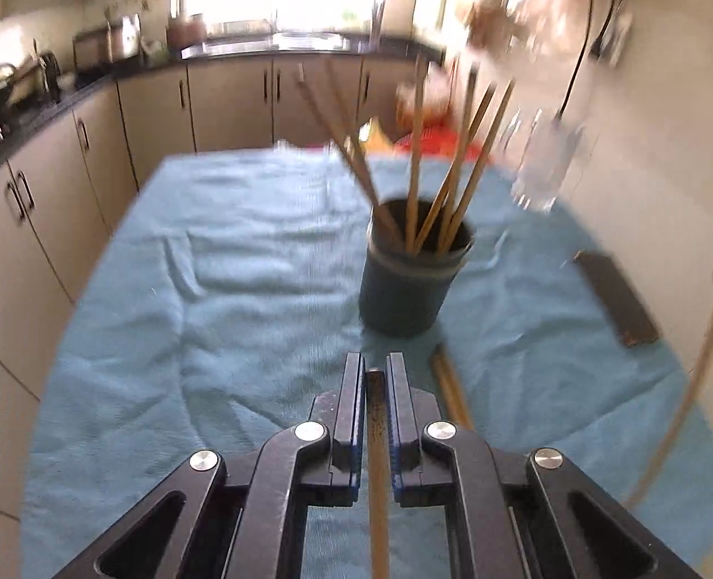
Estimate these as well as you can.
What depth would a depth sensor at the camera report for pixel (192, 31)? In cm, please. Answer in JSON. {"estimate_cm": 120.0}
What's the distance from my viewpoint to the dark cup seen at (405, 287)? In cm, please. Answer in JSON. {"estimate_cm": 25.7}
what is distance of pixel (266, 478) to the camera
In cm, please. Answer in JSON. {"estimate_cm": 6.6}
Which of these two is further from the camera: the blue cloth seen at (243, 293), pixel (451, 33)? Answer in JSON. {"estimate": "pixel (451, 33)"}
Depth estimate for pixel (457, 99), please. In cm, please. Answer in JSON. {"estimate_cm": 112.2}
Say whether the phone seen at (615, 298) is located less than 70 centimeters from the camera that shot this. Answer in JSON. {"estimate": true}
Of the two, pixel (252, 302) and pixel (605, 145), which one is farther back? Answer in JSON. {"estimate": "pixel (605, 145)"}
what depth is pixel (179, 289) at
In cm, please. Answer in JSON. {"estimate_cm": 31.6}
